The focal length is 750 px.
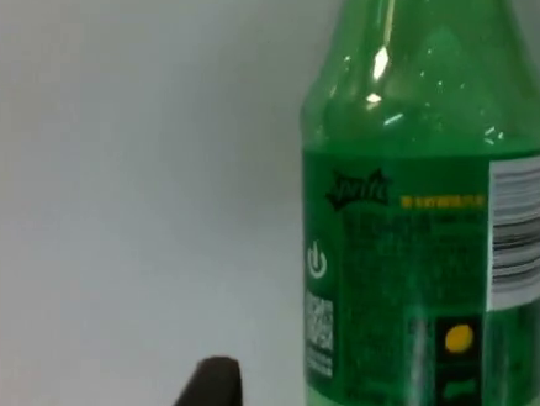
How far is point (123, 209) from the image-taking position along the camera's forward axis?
22.4 centimetres

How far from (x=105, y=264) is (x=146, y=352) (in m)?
0.030

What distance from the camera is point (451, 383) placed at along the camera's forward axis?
0.553 ft

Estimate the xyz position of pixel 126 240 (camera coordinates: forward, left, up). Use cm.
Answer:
(22.5, 4.3, -1.1)

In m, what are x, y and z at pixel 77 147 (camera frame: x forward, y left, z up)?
(0.222, 0.057, 0.016)

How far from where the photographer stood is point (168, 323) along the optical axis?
0.228 meters

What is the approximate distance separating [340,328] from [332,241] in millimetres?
21

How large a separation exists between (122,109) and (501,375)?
126 mm

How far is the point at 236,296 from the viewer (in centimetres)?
22.7

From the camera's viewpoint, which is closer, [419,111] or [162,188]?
[419,111]

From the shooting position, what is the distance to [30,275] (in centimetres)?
22.7

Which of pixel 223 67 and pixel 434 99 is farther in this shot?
pixel 223 67

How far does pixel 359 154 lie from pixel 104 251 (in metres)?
0.092

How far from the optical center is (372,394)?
0.173m

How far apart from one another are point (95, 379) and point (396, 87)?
13.0 centimetres

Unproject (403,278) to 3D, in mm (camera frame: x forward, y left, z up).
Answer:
(168, -30, -17)

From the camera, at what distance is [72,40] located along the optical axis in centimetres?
21.8

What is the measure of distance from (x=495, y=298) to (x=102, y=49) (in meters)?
0.128

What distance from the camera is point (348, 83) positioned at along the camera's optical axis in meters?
0.184

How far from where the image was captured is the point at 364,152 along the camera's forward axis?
0.561 ft
